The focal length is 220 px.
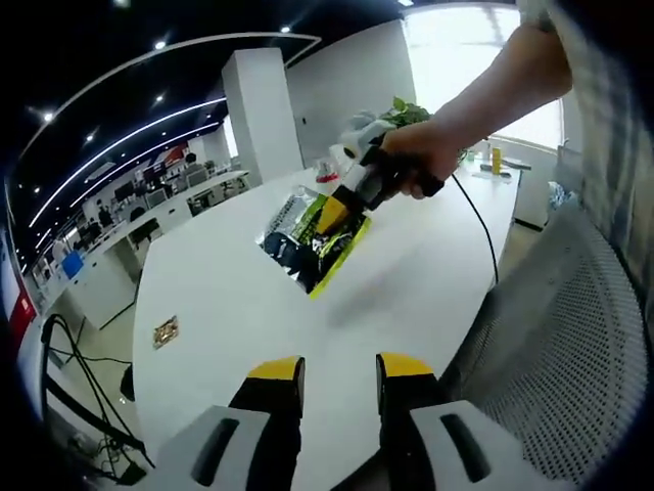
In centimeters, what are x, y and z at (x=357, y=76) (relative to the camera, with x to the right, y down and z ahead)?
(27.0, -248.5, 214.8)

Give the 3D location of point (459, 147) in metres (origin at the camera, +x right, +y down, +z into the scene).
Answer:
(0.158, -0.144, 0.221)

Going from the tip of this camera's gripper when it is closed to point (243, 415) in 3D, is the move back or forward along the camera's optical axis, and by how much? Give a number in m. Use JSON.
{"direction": "back", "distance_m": 0.072}

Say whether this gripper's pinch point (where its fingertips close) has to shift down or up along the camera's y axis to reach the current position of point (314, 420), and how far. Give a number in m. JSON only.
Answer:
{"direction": "down", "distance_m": 0.106}

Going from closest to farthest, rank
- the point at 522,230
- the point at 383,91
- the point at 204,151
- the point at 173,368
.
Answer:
the point at 173,368 → the point at 522,230 → the point at 383,91 → the point at 204,151

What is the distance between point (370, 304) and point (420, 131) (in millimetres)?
236

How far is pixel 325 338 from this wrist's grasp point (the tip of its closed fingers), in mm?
137

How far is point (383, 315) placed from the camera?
26.6 centimetres

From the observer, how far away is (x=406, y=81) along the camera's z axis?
1.819 metres

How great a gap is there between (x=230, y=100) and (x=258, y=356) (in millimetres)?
3325

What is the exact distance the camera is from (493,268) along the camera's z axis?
0.291 m

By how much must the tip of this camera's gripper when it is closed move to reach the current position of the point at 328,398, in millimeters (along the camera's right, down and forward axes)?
(-6, 90, 62)

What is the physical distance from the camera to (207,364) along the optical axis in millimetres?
231

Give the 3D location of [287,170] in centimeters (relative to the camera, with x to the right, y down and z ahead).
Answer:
(-69.3, -123.9, 278.6)

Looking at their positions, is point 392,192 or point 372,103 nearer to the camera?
point 392,192

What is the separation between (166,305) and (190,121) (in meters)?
6.395

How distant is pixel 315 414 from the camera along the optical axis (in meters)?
0.172

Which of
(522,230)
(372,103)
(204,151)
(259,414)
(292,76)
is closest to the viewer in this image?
(259,414)

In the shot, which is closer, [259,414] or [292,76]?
[259,414]

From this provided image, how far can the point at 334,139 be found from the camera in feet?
9.850

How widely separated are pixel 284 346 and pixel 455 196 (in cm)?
59.8

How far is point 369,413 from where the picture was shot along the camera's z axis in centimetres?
16.6

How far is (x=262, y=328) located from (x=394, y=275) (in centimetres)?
21.2

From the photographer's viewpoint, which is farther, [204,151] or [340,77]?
[204,151]

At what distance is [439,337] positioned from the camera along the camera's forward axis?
0.221m

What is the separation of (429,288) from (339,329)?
140mm

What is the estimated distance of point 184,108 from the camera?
2.990 metres
